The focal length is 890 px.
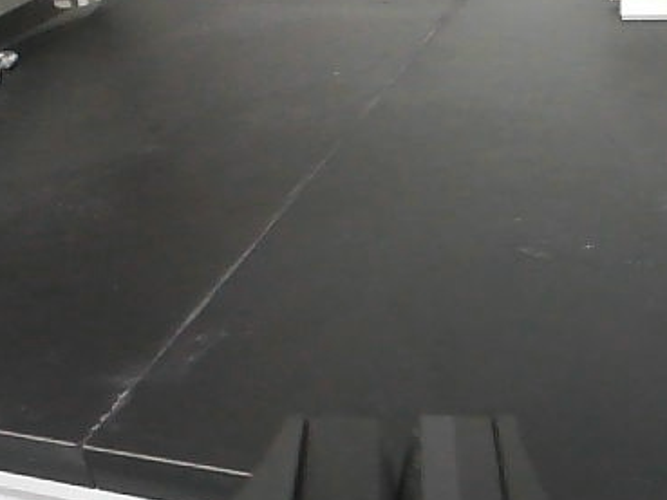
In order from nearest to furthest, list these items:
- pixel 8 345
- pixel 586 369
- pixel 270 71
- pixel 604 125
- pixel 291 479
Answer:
1. pixel 291 479
2. pixel 586 369
3. pixel 8 345
4. pixel 604 125
5. pixel 270 71

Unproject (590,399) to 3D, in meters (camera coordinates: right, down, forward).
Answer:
(0.100, 0.058, 0.341)

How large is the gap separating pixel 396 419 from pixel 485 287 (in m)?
0.098

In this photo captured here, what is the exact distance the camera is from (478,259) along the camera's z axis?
1.439 ft

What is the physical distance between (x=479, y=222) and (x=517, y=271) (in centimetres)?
5.3

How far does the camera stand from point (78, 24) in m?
0.925

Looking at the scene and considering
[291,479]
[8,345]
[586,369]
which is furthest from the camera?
[8,345]

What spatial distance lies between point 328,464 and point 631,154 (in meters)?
0.455

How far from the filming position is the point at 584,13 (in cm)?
75.5

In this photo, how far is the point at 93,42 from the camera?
2.815 feet

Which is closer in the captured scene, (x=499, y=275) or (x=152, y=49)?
(x=499, y=275)

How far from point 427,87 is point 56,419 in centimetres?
37.3

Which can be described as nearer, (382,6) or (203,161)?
(203,161)

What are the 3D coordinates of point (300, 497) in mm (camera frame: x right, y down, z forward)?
(-3, 26, 96)

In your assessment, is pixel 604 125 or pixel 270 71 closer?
pixel 604 125

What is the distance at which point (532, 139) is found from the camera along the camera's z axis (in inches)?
21.66

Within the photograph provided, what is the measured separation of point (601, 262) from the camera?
421mm

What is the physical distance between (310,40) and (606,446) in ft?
1.777

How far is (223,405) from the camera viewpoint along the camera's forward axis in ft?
1.222

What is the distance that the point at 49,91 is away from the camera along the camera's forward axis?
749 mm

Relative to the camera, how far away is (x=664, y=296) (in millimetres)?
389

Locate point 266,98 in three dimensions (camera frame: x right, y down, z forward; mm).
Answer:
(-50, -114, 674)

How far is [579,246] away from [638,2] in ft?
1.201
